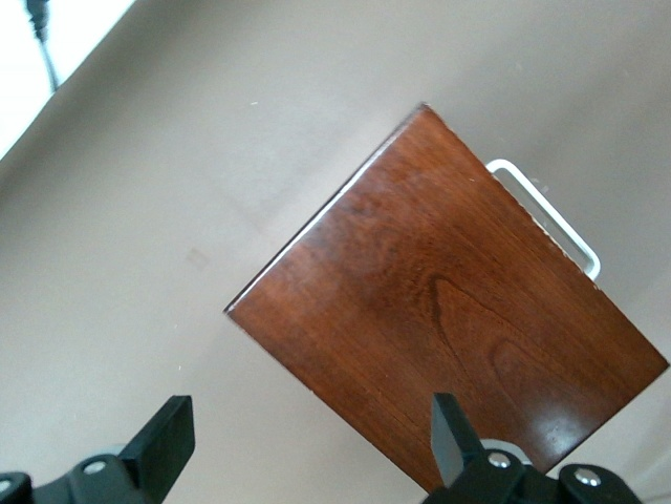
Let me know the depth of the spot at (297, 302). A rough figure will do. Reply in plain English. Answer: I'd estimate 367 millimetres.
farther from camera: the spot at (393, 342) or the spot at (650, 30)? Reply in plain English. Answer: The spot at (650, 30).
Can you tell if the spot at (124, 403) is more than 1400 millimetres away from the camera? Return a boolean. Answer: false
